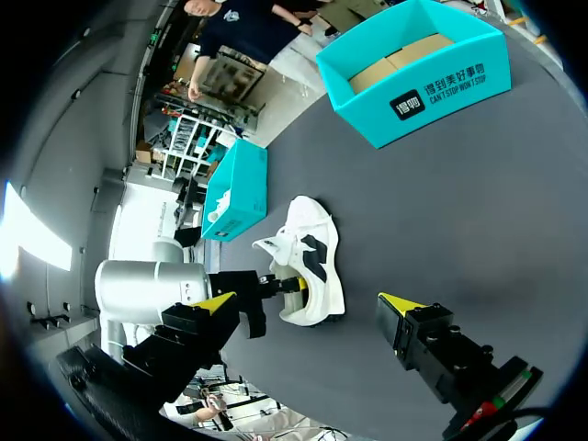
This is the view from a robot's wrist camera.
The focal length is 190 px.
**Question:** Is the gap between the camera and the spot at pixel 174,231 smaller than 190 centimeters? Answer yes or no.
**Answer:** no

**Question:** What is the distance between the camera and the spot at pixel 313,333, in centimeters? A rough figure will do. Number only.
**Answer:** 41

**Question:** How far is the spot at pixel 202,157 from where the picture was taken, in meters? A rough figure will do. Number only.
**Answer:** 3.60

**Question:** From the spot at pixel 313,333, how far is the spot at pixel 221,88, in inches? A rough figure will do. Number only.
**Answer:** 220

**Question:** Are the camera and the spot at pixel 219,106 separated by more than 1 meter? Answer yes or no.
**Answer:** yes

